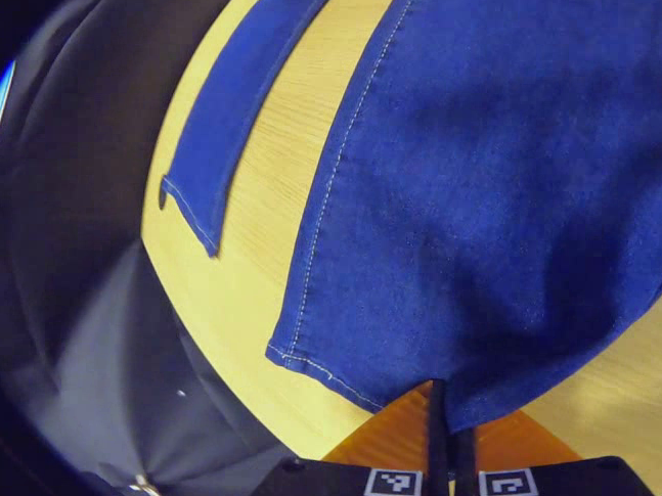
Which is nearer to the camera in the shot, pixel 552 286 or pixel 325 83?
pixel 552 286

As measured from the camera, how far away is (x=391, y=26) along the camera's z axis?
13.2 cm

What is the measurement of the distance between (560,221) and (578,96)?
5.4 cm

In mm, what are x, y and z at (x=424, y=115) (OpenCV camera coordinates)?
(35, -64, 123)

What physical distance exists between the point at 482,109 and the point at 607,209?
6.4 cm

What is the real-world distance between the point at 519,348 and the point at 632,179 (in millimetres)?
82

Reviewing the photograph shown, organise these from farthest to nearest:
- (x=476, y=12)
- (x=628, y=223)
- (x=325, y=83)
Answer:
(x=325, y=83), (x=476, y=12), (x=628, y=223)

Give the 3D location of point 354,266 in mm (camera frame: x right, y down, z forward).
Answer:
(11, 10, 157)

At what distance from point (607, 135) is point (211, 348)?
391mm

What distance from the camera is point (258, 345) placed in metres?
0.26

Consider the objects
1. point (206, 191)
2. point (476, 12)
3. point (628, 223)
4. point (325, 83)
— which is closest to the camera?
point (628, 223)

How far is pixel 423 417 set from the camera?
0.315 ft

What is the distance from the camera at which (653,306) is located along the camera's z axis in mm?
71

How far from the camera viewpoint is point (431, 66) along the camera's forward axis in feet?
0.39

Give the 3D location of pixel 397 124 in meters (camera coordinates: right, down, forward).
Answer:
(0.026, -0.062, 0.133)

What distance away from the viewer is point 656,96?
0.184 ft

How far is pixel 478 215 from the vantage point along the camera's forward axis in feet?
0.36

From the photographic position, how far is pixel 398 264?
0.455 ft

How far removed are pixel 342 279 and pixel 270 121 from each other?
0.14 meters

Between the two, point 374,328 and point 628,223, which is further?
point 374,328

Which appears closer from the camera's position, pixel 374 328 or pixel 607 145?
pixel 607 145

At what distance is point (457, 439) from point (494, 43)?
167 mm

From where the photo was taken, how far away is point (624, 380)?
0.08 metres
